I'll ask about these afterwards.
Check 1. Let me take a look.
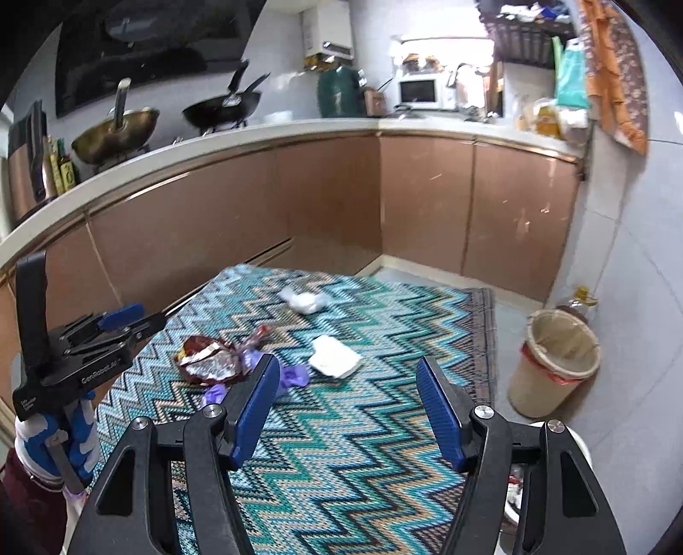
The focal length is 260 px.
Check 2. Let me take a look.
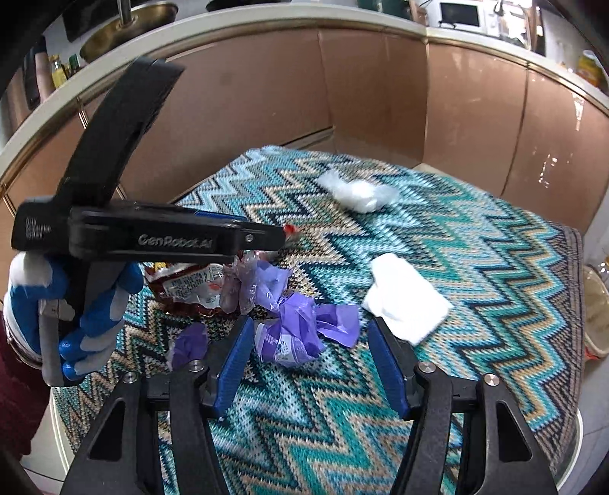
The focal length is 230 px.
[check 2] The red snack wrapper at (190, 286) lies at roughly 20 cm from the camera.
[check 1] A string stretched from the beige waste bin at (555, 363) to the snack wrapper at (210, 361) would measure 76 cm.
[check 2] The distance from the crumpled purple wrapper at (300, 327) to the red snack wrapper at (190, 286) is 13 cm.
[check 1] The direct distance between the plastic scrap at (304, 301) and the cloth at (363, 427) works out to 23 cm.
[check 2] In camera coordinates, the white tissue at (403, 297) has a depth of 16 cm.
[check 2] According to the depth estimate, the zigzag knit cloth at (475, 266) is 19 cm from the camera.
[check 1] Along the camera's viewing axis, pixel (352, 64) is 129 cm out.
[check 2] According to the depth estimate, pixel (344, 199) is 25 cm from the camera.
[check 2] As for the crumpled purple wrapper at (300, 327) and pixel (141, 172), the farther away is pixel (141, 172).
